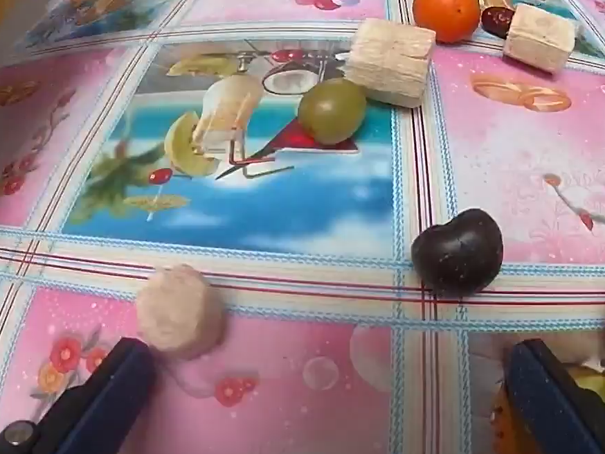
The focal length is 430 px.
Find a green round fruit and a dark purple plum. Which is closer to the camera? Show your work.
Green round fruit: pixel (331, 111), depth ≈ 14.9 cm
Dark purple plum: pixel (457, 251), depth ≈ 11.5 cm
Depths: 11.5 < 14.9
Closer: dark purple plum
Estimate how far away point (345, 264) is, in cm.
13.2
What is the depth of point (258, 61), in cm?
19.7
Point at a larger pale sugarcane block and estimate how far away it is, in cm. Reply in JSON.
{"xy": [392, 62], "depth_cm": 14.8}
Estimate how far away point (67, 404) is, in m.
0.071
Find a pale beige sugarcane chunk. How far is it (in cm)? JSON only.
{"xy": [182, 310], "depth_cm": 10.4}
